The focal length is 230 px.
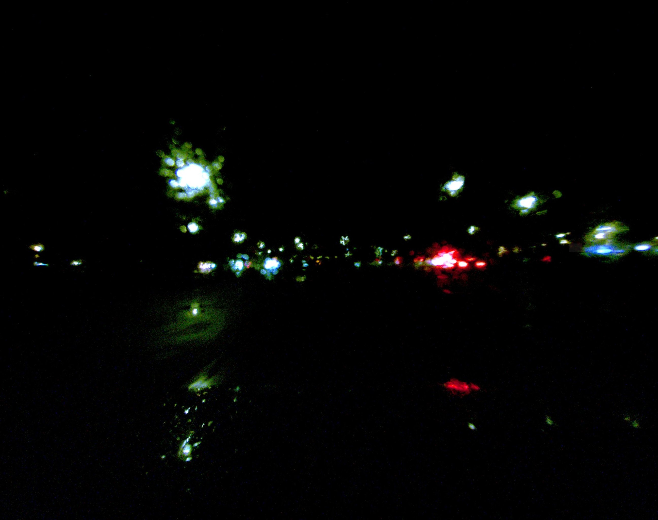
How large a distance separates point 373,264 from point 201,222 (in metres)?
23.8

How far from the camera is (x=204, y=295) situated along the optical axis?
11.4 m

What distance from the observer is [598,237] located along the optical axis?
58.8 meters

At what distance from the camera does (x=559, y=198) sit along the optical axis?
13.6 m

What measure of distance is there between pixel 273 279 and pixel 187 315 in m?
13.3

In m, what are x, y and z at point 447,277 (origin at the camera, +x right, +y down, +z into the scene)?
(4.91, 0.64, 9.63)

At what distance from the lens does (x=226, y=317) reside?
22.8 feet

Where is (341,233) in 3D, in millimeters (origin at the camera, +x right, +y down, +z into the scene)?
(2903, -7686, 61980)

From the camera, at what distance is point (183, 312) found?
7818 millimetres

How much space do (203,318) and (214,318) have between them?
32cm

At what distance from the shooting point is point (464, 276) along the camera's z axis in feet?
31.5

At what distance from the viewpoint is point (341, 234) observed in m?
61.9

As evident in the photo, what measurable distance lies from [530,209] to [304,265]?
28690mm

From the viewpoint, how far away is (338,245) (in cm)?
6307

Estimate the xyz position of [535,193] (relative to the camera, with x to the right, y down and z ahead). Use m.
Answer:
(12.58, -4.24, 14.16)

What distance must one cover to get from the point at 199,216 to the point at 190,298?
22.0m

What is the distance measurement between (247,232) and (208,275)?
9.81 meters

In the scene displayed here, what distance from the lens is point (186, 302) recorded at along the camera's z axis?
9575 millimetres
